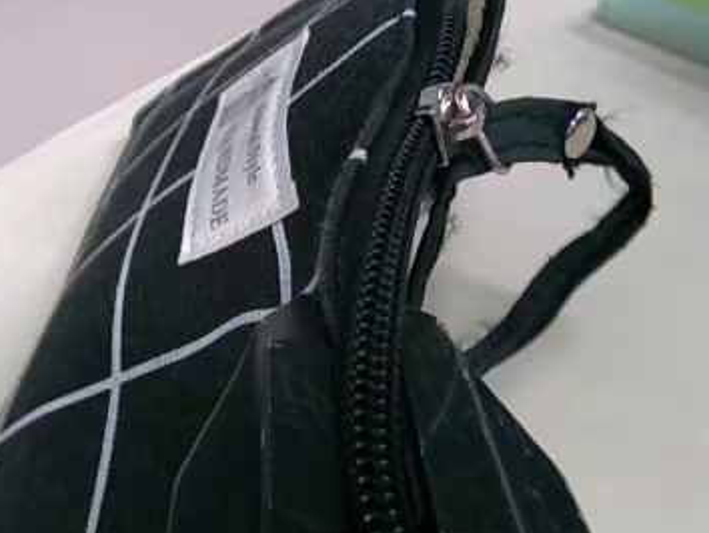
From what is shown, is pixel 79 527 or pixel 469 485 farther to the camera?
pixel 79 527

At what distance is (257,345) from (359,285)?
0.012 metres

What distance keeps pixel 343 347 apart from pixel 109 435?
6.3 cm

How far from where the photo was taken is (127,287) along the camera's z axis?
5.80 inches

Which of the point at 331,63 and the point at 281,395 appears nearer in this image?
the point at 281,395

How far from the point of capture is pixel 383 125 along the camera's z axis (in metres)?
0.110

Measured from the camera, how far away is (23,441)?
0.135 metres

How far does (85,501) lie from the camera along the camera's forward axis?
116 millimetres

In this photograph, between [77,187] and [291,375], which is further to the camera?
[77,187]

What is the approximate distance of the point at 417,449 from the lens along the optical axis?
0.224 feet

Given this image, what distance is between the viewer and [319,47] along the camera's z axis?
0.157 m

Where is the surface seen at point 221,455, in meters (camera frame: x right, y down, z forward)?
(-0.012, 0.017, 0.069)

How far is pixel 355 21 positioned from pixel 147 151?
0.076 meters

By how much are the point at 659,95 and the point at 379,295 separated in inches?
8.19

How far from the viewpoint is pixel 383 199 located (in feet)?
0.298

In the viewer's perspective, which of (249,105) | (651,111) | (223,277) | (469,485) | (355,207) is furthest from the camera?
(651,111)

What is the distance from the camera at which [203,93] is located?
0.196 metres

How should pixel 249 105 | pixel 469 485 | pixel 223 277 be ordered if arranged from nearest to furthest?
pixel 469 485 < pixel 223 277 < pixel 249 105

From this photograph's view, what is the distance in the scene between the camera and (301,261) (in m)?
0.114

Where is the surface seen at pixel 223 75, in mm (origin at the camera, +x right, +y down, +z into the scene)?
(-32, -47, 194)

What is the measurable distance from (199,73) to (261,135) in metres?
0.082

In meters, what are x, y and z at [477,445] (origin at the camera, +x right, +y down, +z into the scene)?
(0.010, 0.015, 0.069)

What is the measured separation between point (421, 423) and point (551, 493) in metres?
0.012
